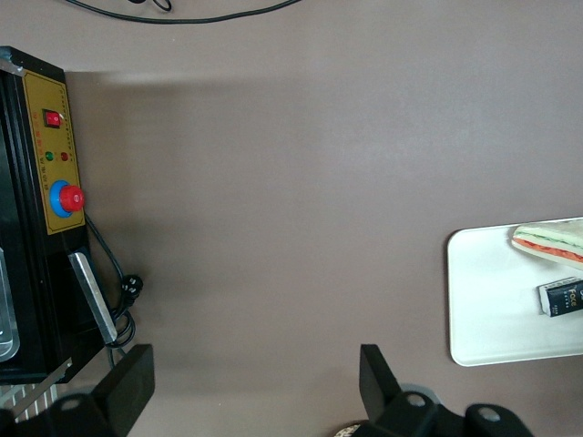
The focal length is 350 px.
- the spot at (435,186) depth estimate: 60 cm
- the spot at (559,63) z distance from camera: 58 cm
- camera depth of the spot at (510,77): 58 cm
